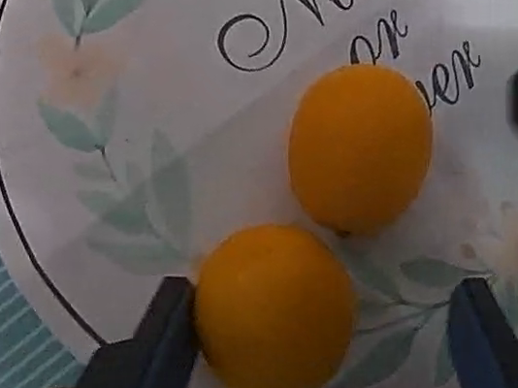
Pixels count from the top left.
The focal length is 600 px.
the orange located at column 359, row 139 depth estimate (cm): 12
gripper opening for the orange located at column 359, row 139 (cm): 3
